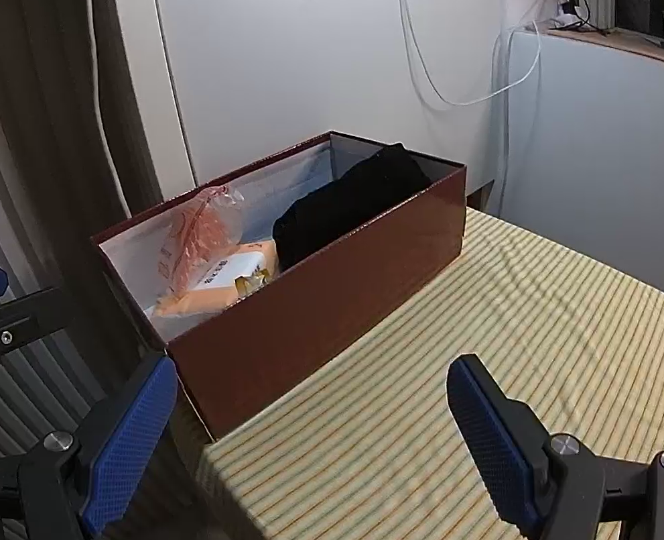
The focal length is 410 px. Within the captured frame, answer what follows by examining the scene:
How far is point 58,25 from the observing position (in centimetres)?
29.8

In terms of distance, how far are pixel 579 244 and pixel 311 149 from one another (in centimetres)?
58.1

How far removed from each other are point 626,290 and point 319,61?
40.9cm

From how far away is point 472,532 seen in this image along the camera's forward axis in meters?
0.188

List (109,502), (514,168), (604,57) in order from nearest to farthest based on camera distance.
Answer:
(109,502) → (604,57) → (514,168)

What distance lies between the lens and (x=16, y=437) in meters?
0.416

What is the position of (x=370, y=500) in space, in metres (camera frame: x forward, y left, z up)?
(0.215, -0.024, -0.135)

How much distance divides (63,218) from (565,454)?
50.8cm

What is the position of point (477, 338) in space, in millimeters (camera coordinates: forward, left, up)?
(313, -116, -55)

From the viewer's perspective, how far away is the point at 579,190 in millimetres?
666

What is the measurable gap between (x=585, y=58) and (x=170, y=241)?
0.699m

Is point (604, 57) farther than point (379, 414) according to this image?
Yes

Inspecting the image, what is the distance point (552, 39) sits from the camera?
0.571 m

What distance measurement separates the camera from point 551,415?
0.243 m

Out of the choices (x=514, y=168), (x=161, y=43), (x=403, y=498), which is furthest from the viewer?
(x=514, y=168)

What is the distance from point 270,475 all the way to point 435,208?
0.243 meters

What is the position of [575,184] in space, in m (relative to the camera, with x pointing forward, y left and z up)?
(0.667, -0.462, 0.152)

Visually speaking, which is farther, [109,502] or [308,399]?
[308,399]

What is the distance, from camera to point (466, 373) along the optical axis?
4.01 inches

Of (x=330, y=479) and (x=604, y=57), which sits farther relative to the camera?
(x=604, y=57)

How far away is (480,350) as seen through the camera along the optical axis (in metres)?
0.302

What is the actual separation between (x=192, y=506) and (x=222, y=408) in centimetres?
80.4

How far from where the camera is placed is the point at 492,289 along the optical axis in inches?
14.08
